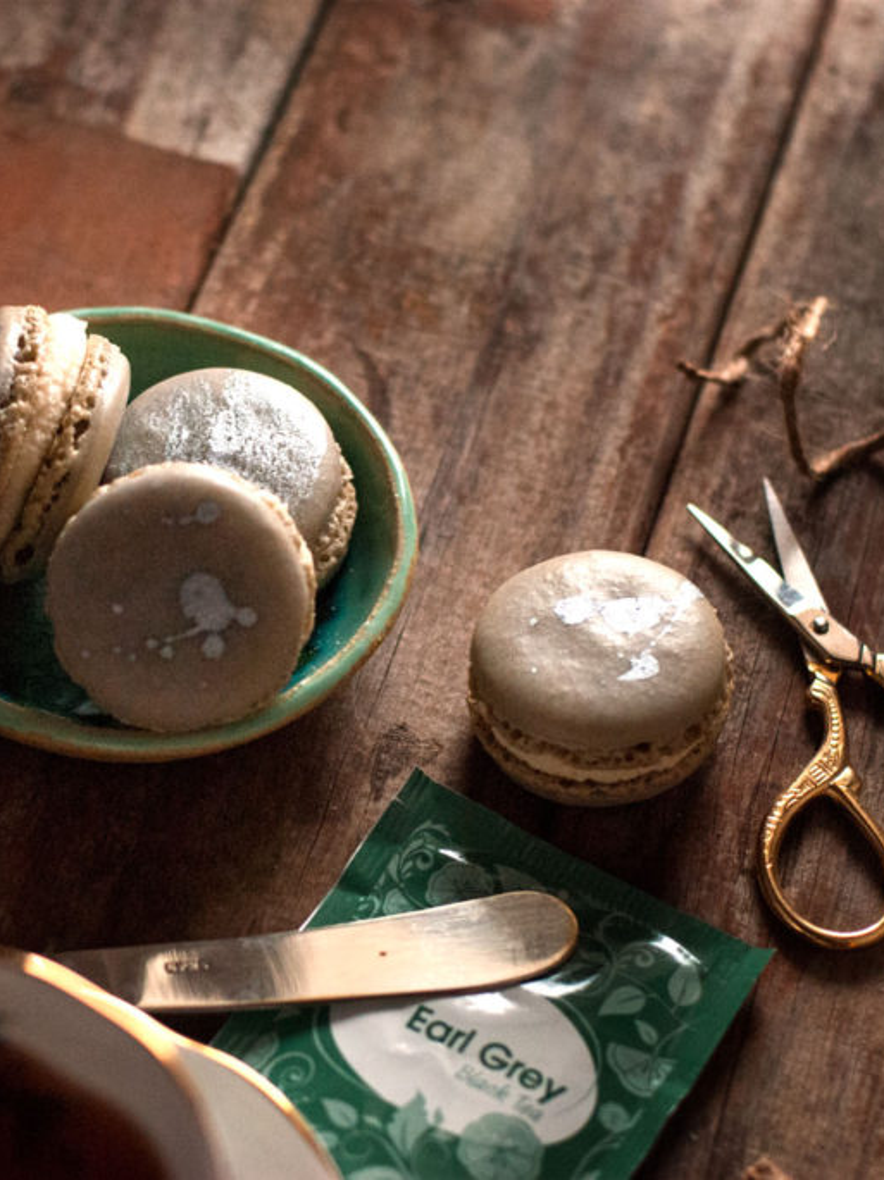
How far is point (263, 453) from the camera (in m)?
0.624
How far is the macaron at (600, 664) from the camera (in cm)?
60.5
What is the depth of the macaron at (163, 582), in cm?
60.0
